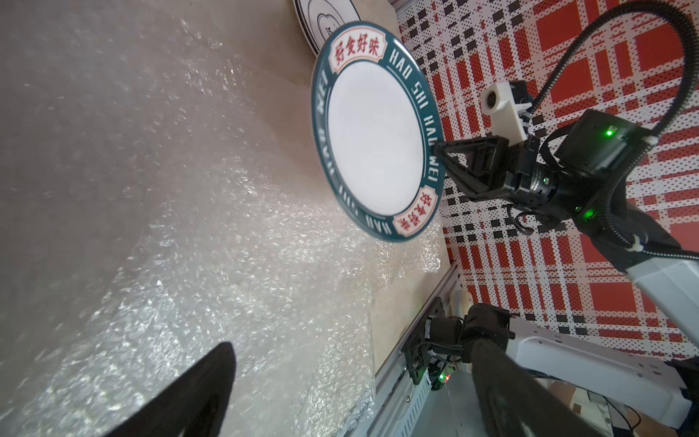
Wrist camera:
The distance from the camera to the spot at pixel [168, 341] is 17.6 centimetres.
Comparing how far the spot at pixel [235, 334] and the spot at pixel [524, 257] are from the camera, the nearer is the spot at pixel [235, 334].
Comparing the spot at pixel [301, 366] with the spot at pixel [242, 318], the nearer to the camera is the spot at pixel [242, 318].
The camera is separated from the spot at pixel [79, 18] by 17.0 centimetres.
